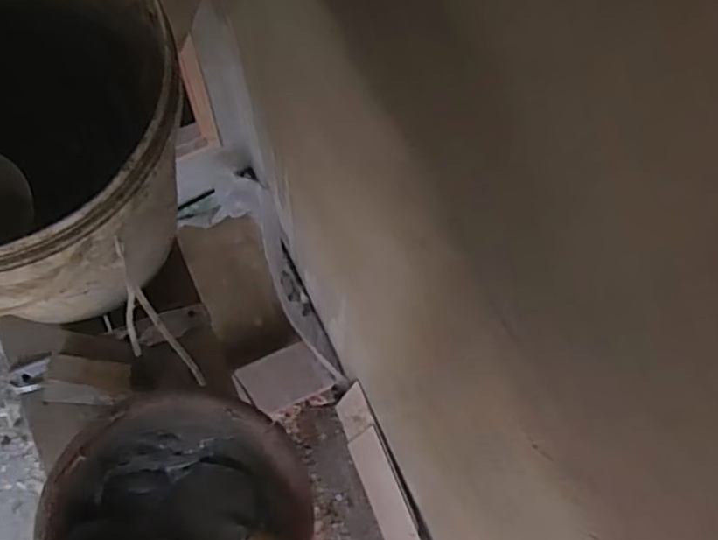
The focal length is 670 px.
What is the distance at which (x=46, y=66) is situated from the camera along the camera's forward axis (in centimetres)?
71.4

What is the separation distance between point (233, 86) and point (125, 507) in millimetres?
1952

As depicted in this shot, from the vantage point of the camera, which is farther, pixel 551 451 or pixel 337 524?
pixel 337 524

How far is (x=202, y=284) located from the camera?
2898mm

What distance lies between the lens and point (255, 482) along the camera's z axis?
71.5 cm

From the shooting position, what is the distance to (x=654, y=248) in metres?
0.459

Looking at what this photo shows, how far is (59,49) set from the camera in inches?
27.96

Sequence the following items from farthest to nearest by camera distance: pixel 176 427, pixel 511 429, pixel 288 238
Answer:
pixel 288 238 > pixel 511 429 > pixel 176 427

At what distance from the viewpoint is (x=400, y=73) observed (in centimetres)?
76.4

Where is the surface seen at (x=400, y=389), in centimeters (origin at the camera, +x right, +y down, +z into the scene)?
(9.7, 28.3, 159.9)

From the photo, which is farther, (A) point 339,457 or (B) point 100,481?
(A) point 339,457

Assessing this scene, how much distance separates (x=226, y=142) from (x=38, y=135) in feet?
6.144

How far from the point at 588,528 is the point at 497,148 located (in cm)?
45.4

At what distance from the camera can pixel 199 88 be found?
235.3 cm

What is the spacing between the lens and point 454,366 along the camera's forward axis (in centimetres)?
106.6

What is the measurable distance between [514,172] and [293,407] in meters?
2.193

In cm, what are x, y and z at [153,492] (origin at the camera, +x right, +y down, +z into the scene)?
(-22.0, 23.8, 69.4)

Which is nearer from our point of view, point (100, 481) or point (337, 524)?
point (100, 481)

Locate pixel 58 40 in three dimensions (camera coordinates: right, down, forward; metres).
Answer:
(-0.325, -0.247, 0.703)

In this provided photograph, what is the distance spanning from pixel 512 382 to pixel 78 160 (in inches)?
22.79

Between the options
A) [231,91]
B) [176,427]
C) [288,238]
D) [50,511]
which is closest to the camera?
[50,511]

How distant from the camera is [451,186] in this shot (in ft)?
2.541

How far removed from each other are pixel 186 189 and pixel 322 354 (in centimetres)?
94.7
